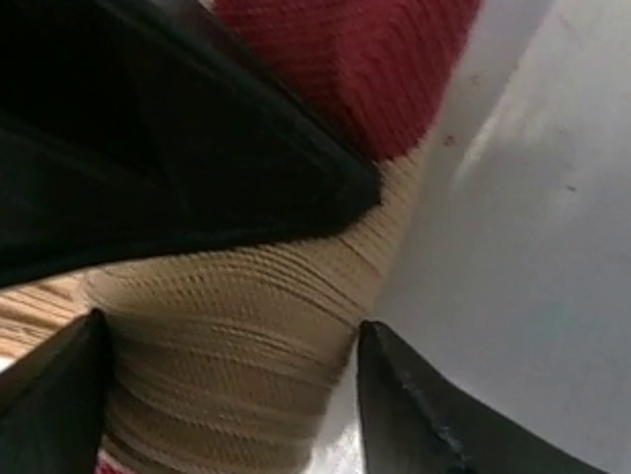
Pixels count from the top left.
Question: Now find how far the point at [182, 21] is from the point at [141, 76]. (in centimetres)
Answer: 0.9 cm

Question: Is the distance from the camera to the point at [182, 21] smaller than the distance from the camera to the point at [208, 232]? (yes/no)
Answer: Yes

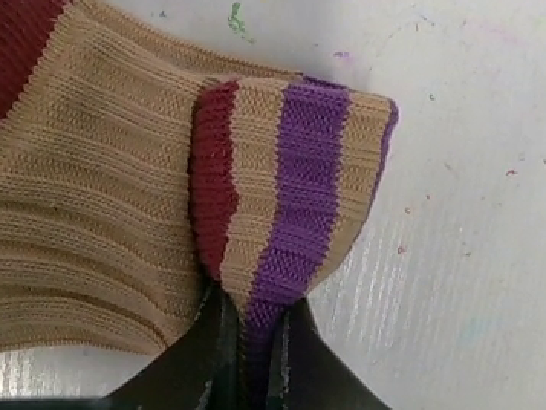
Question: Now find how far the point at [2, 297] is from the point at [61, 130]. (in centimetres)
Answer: 3.9 cm

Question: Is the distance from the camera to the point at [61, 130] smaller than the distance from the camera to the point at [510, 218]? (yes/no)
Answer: Yes

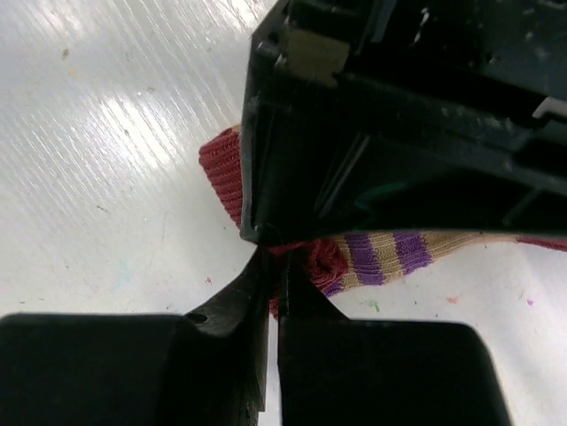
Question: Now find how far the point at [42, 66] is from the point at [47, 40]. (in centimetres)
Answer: 1.0 cm

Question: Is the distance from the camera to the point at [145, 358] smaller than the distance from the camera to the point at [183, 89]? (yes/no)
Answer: Yes

